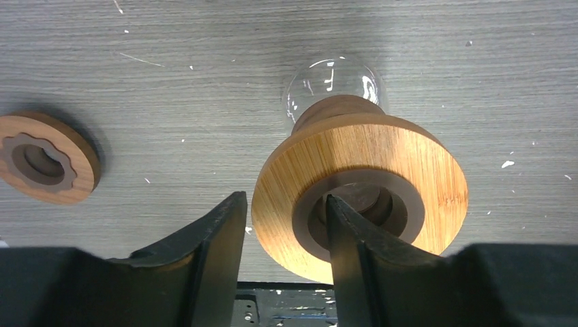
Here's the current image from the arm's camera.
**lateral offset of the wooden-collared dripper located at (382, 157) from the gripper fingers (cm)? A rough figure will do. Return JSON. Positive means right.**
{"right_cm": 4}

